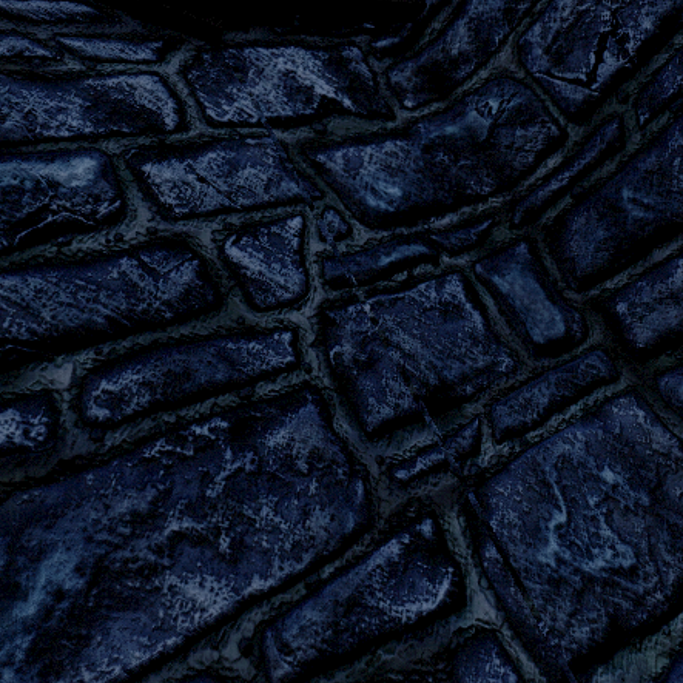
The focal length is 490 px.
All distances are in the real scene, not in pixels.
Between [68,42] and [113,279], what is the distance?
116 cm

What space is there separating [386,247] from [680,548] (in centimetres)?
176

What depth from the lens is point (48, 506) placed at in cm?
132

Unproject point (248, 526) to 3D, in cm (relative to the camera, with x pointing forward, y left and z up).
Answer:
(149, 27, -54)

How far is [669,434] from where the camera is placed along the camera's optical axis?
2.24m

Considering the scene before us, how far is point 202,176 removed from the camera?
1955mm

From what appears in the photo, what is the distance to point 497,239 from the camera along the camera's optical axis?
2.46 meters

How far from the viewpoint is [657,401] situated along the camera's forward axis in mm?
2275

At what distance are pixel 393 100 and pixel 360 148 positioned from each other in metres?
0.51

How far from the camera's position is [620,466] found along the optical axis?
2.17 metres

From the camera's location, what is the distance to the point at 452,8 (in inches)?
102

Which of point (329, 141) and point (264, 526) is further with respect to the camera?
point (329, 141)

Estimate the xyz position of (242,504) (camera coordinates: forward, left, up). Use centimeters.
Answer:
(151, 29, -48)

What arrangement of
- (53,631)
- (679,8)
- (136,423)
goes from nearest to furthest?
1. (53,631)
2. (136,423)
3. (679,8)

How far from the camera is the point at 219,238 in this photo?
6.12 ft

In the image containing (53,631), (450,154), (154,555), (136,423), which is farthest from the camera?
(450,154)

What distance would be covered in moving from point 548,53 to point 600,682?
2580 mm

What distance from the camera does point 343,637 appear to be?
57.9 inches

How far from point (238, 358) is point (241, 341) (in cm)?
7

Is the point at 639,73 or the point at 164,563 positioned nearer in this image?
the point at 164,563

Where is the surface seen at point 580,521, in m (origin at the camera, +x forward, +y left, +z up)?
(1.97, -0.93, -0.69)

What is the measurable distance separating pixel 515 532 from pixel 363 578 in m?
0.63

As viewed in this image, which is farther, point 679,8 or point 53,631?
point 679,8
